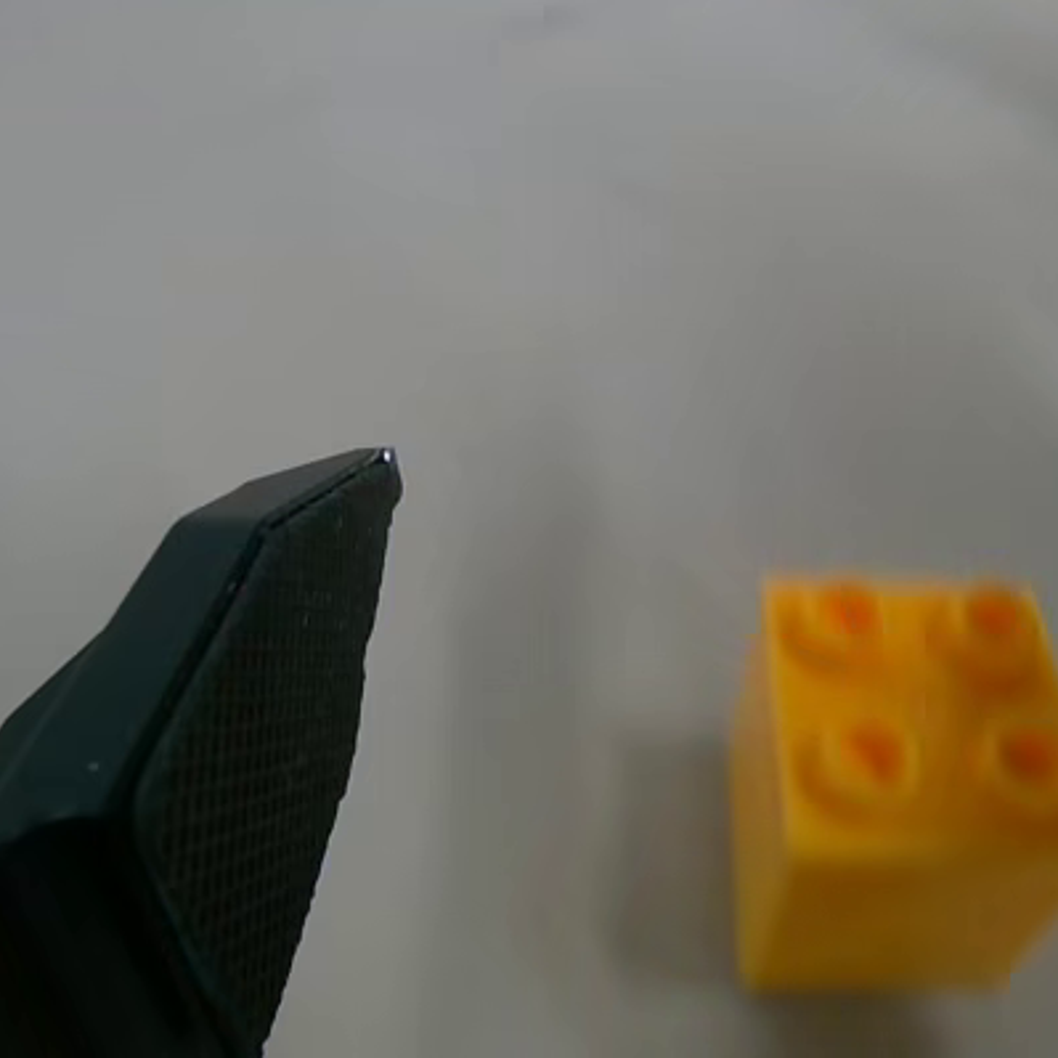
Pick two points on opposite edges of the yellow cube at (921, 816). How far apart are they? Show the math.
Physical size ≈ 4.7 cm
Endpoints: (921, 584), (921, 985)
Size in pixels = 985 - 584 = 401 px
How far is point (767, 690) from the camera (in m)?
0.115
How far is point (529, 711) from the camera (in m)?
0.145
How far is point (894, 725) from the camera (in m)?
0.108
